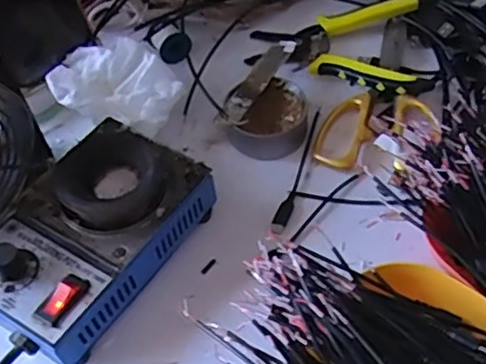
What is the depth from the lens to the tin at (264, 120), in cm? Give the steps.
Edges: (240, 152), (303, 93)
True span parallel to the image plane ≈ 6.8 cm
Span in the image = √((303 − 240)² + (152 − 93)²) = 86 px
Focal length ≈ 630 px
Depth = focal length × true span / span in the image = 630 × 6.8 / 86 = 49.8 cm
